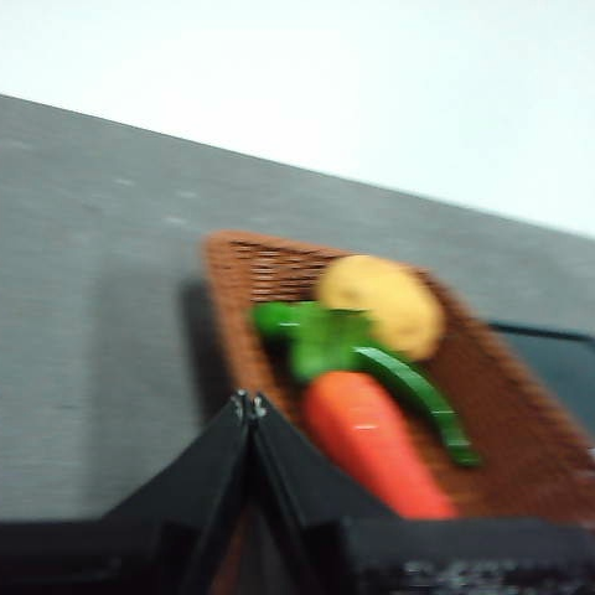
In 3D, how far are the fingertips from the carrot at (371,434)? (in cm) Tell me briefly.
16.1 cm, roughly.
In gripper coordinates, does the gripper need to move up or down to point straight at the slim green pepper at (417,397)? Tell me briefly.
You'd move down.
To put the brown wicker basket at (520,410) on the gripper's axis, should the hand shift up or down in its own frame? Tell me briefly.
Shift down.
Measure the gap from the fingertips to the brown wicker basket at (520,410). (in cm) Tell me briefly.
approx 24.8 cm
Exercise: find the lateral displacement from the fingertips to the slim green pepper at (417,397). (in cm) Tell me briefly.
From here, 10.2 cm to the right.
